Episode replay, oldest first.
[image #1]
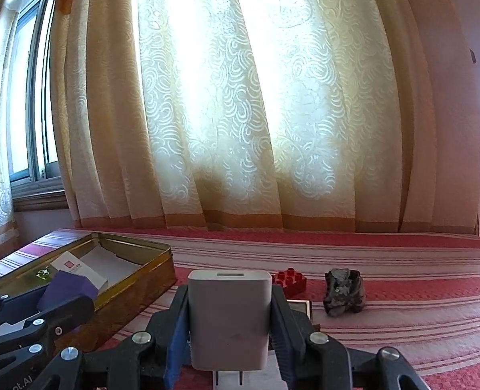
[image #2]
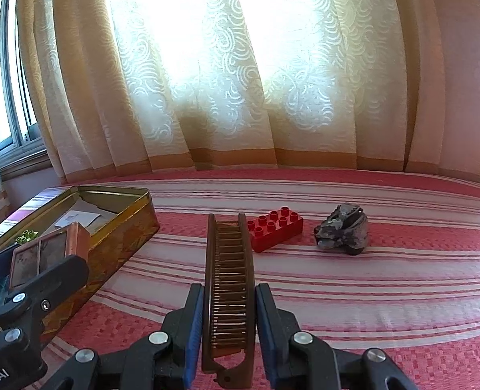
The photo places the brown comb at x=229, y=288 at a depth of 4.4 inches.
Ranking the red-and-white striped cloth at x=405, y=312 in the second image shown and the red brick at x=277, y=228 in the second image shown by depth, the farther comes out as the red brick.
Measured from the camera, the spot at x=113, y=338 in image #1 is 8.0 inches away.
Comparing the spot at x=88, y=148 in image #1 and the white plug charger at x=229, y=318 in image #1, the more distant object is the spot at x=88, y=148 in image #1.
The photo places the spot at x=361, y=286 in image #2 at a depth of 7.4 inches.
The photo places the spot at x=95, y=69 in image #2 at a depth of 15.0 inches.
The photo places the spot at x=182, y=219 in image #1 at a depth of 20.7 inches.
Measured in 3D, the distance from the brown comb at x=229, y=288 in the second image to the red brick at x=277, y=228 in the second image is 5.9 inches.
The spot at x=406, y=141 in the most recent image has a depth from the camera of 15.1 inches.
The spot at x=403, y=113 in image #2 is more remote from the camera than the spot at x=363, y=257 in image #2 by 5.2 inches.
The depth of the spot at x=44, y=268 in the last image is 4.4 inches.
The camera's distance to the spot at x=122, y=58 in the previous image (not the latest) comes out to 17.2 inches.
